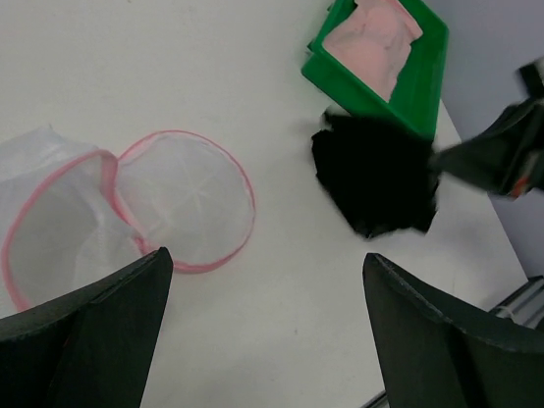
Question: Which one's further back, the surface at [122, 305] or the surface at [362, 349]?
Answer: surface at [362, 349]

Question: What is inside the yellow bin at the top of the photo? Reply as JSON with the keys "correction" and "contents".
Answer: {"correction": "The bin is green, not yellow.", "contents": "a pale pink item that looks like fabric"}

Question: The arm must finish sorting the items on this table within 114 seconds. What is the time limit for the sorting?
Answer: 114 seconds

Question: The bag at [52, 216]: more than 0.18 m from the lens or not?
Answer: yes

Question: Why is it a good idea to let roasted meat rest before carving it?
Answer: Resting helps the meat hold on to its juices when it is cut.

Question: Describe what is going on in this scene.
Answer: A white table holds a sheer white mesh bag with pink edging on the left and a green bin with a pale pink item in it at the top. On the right, a blurry dark robotic gripper is at a black, cloth-like item. The dark fingers of the camera's own gripper show at the bottom.

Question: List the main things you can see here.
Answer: Mesh bag, bin, pink item, black item, table, gripper parts

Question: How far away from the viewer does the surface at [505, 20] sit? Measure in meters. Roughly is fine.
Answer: 0.72

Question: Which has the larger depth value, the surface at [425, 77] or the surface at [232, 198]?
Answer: surface at [425, 77]

